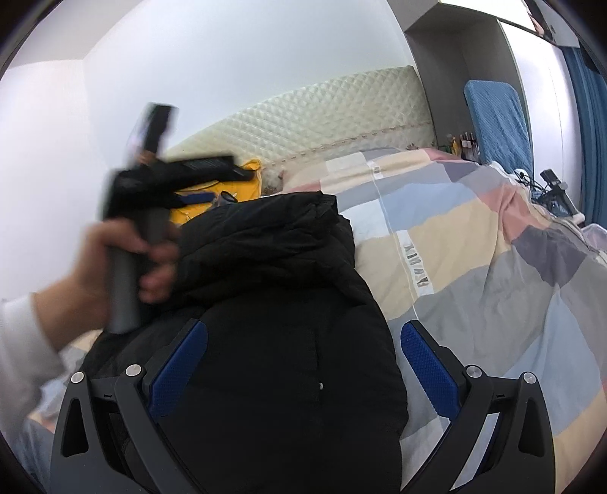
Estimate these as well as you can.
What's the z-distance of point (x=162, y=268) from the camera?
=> Point (x=162, y=268) sits about 18.0 cm away.
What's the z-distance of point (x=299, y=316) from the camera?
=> Point (x=299, y=316) sits about 29.8 cm away.
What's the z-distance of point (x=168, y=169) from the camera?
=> Point (x=168, y=169) sits about 15.5 cm away.
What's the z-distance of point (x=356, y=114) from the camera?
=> Point (x=356, y=114) sits about 100.4 cm away.
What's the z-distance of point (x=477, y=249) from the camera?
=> Point (x=477, y=249) sits about 31.7 cm away.
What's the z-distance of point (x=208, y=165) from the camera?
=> Point (x=208, y=165) sits about 17.9 cm away.
